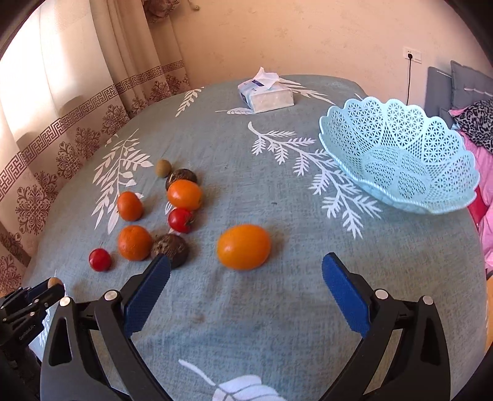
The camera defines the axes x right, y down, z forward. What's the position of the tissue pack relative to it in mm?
36, -216, 327
